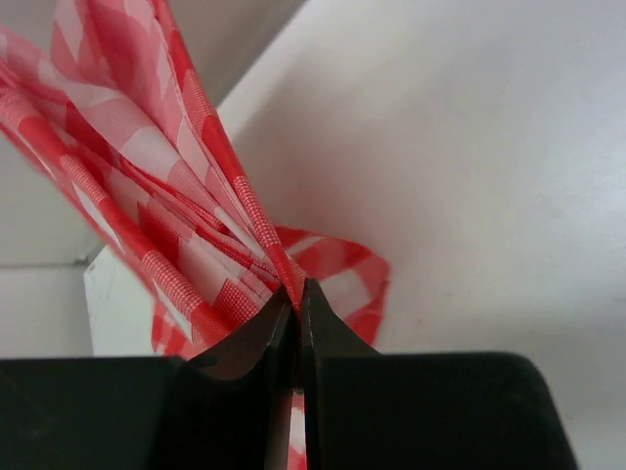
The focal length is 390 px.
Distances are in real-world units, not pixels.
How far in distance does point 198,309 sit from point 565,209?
182 mm

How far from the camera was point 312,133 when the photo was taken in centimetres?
31.3

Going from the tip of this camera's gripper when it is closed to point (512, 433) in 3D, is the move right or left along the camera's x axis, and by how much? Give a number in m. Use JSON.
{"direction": "right", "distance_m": 0.020}

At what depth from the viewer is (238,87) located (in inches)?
15.08

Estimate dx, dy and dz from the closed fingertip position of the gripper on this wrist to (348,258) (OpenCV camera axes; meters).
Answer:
(0.028, -0.006, 0.114)

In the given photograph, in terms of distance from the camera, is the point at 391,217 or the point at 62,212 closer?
the point at 391,217

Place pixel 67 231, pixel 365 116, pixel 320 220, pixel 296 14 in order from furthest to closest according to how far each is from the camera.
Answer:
1. pixel 67 231
2. pixel 296 14
3. pixel 320 220
4. pixel 365 116

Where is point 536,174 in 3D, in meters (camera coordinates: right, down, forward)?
(0.117, -0.033, 0.203)

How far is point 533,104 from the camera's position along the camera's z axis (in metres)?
0.204

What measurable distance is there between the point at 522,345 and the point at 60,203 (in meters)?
0.604

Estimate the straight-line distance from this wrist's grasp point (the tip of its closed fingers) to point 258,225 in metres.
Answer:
0.032

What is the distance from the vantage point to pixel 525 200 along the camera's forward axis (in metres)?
0.206

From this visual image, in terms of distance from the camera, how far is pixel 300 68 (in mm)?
323

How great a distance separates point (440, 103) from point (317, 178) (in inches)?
4.29

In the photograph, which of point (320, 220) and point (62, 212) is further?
point (62, 212)

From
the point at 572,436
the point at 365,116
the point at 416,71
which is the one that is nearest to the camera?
the point at 572,436

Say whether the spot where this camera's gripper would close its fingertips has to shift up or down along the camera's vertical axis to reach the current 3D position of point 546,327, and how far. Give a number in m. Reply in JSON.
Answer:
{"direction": "down", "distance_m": 0.028}

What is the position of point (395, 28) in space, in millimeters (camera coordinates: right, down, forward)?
(55, -142, 261)

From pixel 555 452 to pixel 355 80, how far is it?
11.30 inches

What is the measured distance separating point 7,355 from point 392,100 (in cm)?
79.1

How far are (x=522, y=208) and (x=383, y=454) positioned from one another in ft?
0.691

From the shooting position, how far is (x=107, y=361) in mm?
34

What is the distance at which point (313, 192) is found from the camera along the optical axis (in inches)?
12.24

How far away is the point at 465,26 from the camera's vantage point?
228 millimetres

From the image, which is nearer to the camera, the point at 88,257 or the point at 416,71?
the point at 416,71

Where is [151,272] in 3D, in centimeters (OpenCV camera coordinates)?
(-6.2, 1.3, 14.5)

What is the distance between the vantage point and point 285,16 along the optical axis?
0.338 metres
